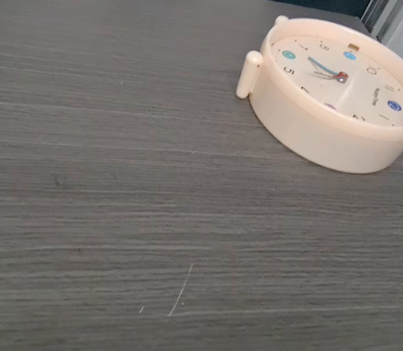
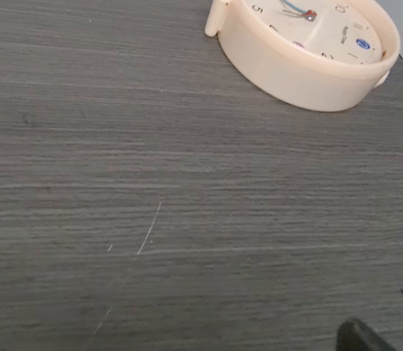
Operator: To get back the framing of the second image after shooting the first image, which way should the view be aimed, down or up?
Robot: down
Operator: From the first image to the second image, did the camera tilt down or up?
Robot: down
